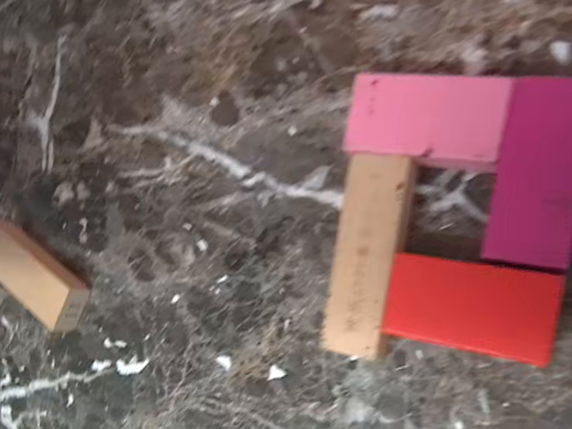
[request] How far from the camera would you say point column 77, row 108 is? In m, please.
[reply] Around 0.310m.
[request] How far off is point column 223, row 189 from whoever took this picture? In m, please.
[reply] I'd say 0.257m.
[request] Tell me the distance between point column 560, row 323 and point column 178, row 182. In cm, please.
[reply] It comes to 18.5cm.
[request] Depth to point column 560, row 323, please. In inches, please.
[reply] Close to 7.1in.
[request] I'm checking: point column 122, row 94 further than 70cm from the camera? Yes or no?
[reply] no
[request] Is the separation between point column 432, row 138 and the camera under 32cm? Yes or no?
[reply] yes
